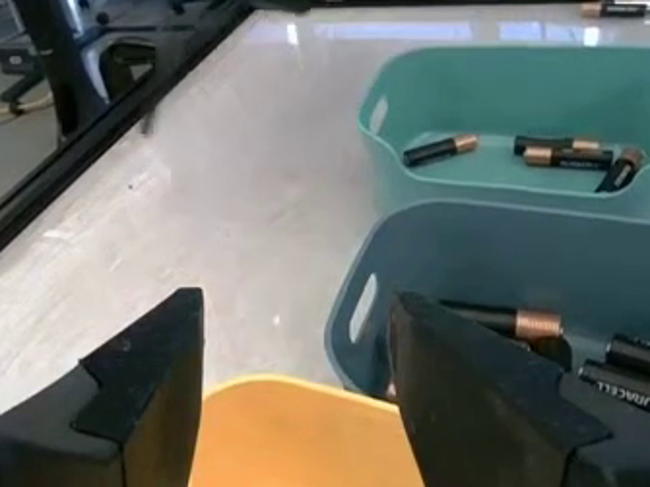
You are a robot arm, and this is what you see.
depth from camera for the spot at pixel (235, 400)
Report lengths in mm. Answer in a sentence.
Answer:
From where the picture was taken, the spot at pixel (235, 400) is about 212 mm away.
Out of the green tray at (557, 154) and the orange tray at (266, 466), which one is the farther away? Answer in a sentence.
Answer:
Comparing how far the green tray at (557, 154) and the orange tray at (266, 466) are from the camera, the farther is the green tray.
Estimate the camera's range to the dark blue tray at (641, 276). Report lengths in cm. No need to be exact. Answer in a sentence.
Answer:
Along the camera's viewing axis, the dark blue tray at (641, 276) is 26 cm out.
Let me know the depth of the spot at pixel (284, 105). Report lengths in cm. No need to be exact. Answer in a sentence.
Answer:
From where the picture was taken, the spot at pixel (284, 105) is about 48 cm away.
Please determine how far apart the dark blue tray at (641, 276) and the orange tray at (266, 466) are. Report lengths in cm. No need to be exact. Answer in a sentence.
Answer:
The estimated distance from the orange tray at (266, 466) to the dark blue tray at (641, 276) is 16 cm.
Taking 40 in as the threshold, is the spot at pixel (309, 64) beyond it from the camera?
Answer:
no
